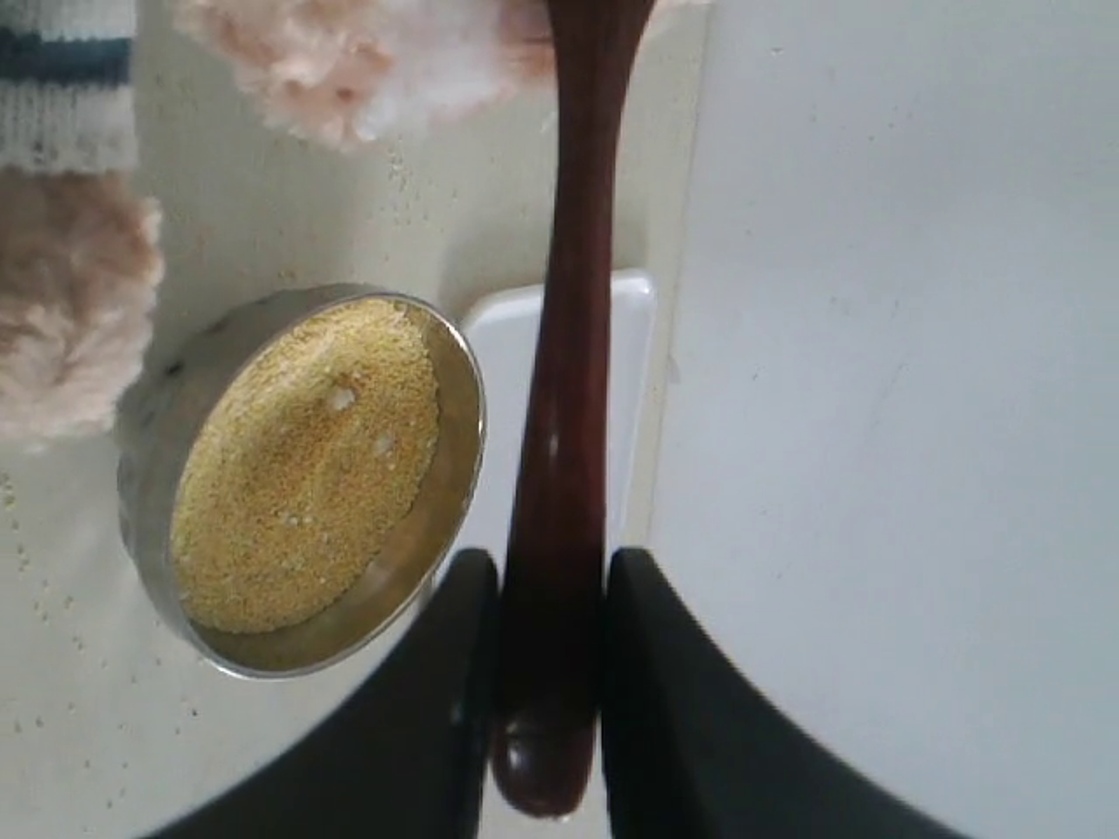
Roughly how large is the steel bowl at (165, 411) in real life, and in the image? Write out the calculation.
True size ≈ 13.6 cm
Opposite edges: (144, 581), (474, 361)
Apparent size = sqrt((474 - 144)^2 + (581 - 361)^2) = 397 px
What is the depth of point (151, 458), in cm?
25.1
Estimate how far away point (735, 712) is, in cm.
7.8
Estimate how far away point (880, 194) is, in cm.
51.3
